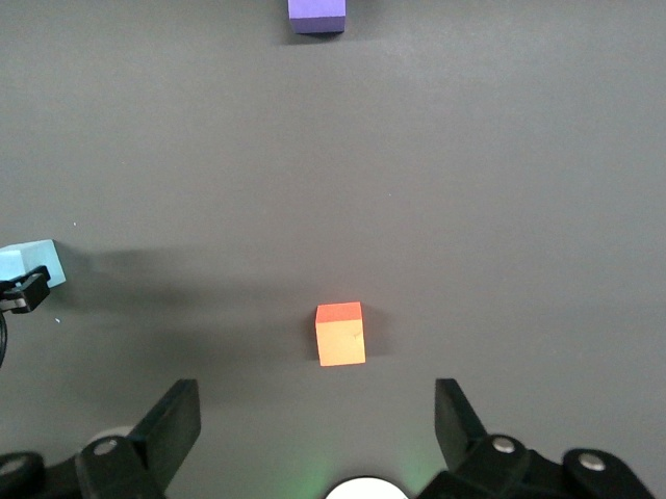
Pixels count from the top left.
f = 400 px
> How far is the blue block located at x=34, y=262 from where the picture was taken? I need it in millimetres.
505 mm
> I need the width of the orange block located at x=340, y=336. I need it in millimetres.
62 mm
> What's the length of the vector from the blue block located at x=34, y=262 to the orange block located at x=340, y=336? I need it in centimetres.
39.9 cm
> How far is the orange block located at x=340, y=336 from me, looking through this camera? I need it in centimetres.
52.0 cm
